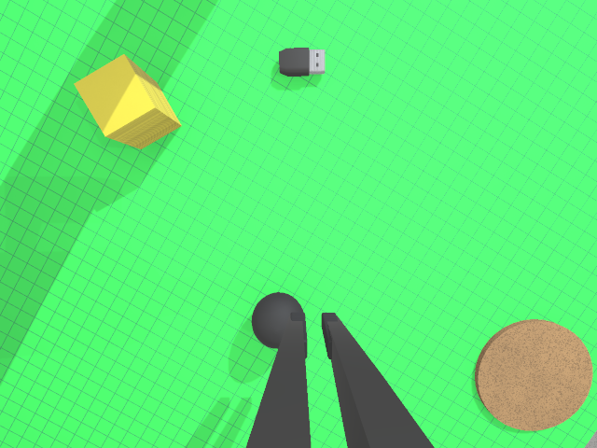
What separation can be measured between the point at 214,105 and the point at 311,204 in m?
0.110

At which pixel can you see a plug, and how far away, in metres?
(301, 62), 0.190 metres

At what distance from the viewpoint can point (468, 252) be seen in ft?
0.689

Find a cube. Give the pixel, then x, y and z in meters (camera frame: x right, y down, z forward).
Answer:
[127, 104], at (-0.110, -0.077, 0.165)

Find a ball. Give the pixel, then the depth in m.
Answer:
(273, 317), 0.175 m

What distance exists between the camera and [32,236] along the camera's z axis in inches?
8.23

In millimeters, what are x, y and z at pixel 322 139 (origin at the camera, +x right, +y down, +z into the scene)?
(19, -67, 204)

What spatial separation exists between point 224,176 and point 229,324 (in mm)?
122

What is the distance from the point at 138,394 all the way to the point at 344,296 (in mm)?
195

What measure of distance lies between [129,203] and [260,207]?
0.107 meters

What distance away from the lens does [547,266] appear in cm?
21.1

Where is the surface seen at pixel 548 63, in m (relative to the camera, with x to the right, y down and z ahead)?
(0.195, -0.125, 0.200)

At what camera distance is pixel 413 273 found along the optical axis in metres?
0.211

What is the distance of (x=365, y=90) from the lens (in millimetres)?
201

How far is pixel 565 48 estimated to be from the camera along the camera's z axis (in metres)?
0.199

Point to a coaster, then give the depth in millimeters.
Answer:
(534, 374), 213 millimeters

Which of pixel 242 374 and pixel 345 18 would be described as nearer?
pixel 345 18

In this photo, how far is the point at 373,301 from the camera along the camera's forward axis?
213 mm

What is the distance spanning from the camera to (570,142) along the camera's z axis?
0.204 metres
